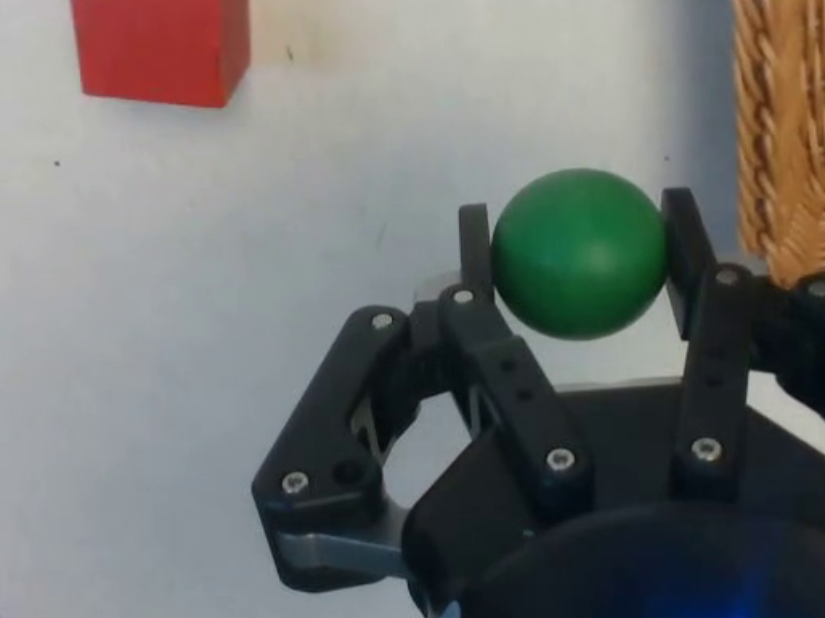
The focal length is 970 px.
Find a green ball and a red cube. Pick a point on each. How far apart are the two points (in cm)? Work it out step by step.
Green ball: pixel (578, 248), depth ≈ 20.0 cm
Red cube: pixel (158, 39), depth ≈ 33.0 cm
Gap in the image plane ≈ 15.3 cm
Depth gap = 33.0 − 20.0 = 13.0 cm
Total distance = √(gap in the image plane² + depth gap²) = √(15.3² + 13.0²) = 20.1 cm
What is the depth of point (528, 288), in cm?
20.5
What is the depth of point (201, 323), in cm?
46.2
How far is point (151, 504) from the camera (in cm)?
53.7
